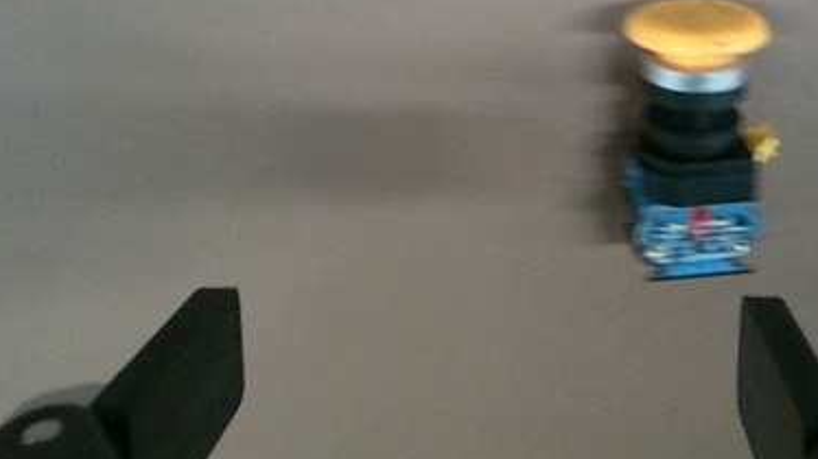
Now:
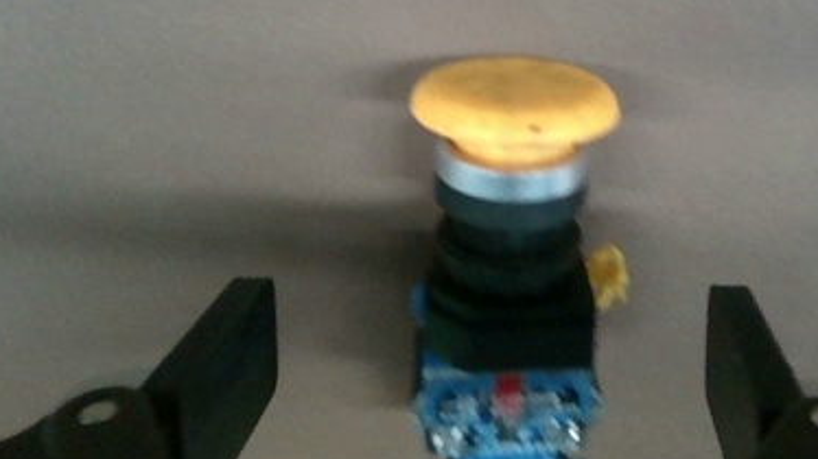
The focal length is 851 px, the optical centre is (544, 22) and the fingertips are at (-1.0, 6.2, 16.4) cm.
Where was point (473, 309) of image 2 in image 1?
[671, 165]
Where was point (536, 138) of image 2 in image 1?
[716, 50]
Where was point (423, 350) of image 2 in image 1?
[638, 194]
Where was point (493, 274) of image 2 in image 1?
[683, 142]
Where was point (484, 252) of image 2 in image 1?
[678, 127]
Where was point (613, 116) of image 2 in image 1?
[763, 34]
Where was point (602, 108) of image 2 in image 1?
[756, 28]
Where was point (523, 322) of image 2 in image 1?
[708, 172]
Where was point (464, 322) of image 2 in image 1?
[666, 174]
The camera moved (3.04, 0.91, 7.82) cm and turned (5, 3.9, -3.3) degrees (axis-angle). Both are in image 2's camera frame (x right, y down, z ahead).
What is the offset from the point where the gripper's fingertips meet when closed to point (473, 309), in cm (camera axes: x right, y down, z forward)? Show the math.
Match in image 1: (671, 165)
Lens distortion: small
With the camera's turn undone = (671, 165) rotated by (-5, -3.9, 3.3) degrees = (603, 247)
Shift in x = 603 - 473 = 130 px
Pixels from centre = 603 - 544 = 59 px
Depth = (focal length * move right - pixels from centre * move ahead) / shift = (851 * 3.04 - 59 * 7.82) / 130 = (2587.04 - 461.38) / 130 = 2125.66 / 130 = 16.4 cm
Right of the camera = (x - centre x) * depth / focal length = (473 - 544) * 16.4 / 851 = -1.4 cm
Down from the camera = (y - centre y) * depth / focal length = (309 - 22) * 16.4 / 851 = 5.5 cm
Offset = (right, down, depth) - fingertips = (-1.4, 5.5, 16.4) - (-1.0, 6.2, 16.4) = (-0.4, -0.7, 0.0) cm
Would the fingertips close on that exact spot? yes
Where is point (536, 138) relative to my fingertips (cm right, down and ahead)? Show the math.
Match in image 1: (716, 50)
Lens distortion: small
With the camera's turn undone = (716, 50) rotated by (-5, -3.9, 3.3) degrees = (653, 132)
Shift in x = 653 - 536 = 117 px
Pixels from centre = 653 - 544 = 109 px
Depth = (focal length * move right - pixels from centre * move ahead) / shift = (851 * 3.04 - 109 * 7.82) / 117 = (2587.04 - 852.38) / 117 = 1734.66 / 117 = 14.8 cm
Right of the camera = (x - centre x) * depth / focal length = (536 - 544) * 14.8 / 851 = -0.1 cm
Down from the camera = (y - centre y) * depth / focal length = (138 - 22) * 14.8 / 851 = 2.0 cm
Offset = (right, down, depth) - fingertips = (-0.1, 2.0, 14.8) - (-1.0, 6.2, 16.4) = (0.9, -4.2, -1.6) cm
Would the fingertips close on that exact spot? no
